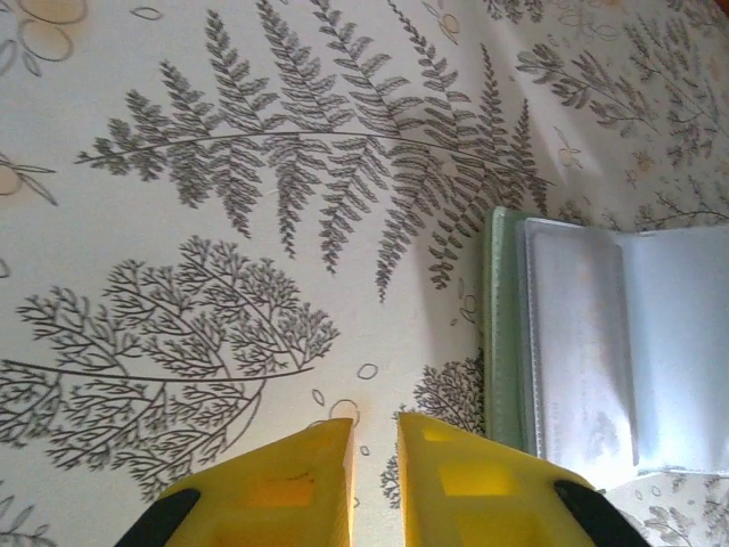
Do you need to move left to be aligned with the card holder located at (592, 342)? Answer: no
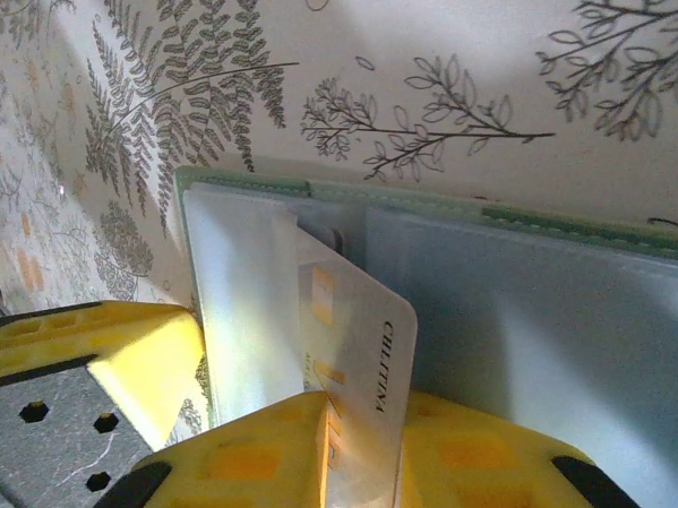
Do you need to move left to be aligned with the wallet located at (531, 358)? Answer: no
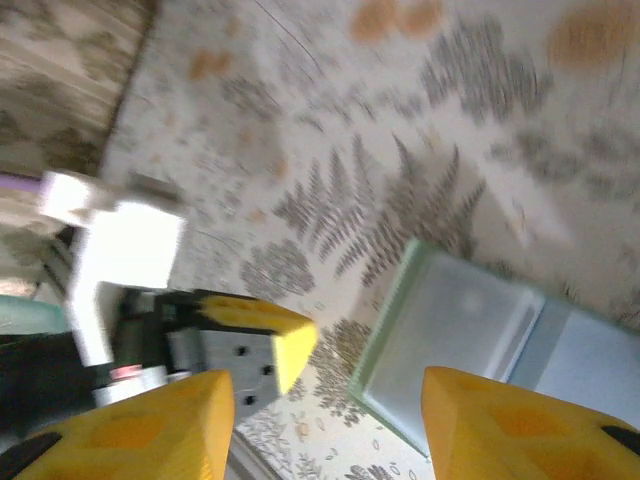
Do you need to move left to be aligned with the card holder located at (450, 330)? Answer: no
